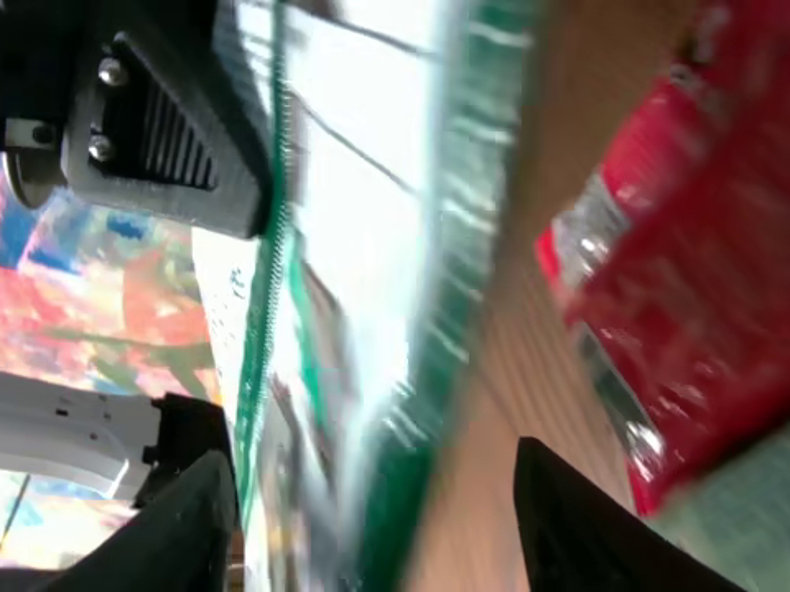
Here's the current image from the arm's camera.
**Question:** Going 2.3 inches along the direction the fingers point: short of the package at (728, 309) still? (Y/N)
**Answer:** N

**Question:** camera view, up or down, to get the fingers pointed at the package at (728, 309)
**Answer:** up

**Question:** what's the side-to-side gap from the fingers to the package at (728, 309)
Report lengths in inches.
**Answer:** 3.5 inches right

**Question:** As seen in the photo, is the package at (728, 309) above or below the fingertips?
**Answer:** above

